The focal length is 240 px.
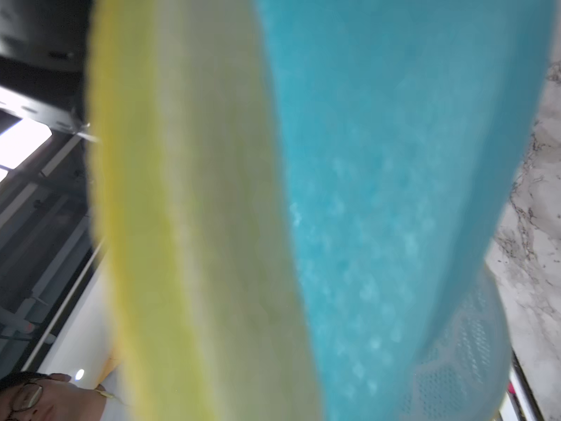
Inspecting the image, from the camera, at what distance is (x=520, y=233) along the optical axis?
324mm

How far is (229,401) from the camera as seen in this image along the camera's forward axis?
2.70 inches

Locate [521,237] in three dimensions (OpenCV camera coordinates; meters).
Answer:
(0.352, 0.037, 0.323)

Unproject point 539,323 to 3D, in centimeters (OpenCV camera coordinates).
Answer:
(33.4, 13.7, 28.3)

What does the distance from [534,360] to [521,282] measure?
0.295 feet

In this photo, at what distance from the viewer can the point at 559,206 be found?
0.946ft

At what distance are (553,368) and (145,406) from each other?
43.4cm

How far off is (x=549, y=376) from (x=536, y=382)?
0.056 feet

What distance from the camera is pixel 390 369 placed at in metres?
0.110

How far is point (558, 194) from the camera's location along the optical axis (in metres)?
0.292

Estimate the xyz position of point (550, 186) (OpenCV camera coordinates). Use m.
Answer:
(0.374, -0.031, 0.302)

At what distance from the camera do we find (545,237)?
29.6 centimetres

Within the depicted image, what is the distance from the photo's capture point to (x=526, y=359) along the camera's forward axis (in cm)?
28.8

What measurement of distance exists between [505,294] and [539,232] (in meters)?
0.093

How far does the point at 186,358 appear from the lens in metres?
0.065

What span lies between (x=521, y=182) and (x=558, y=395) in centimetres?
25.7

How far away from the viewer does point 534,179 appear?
322 mm
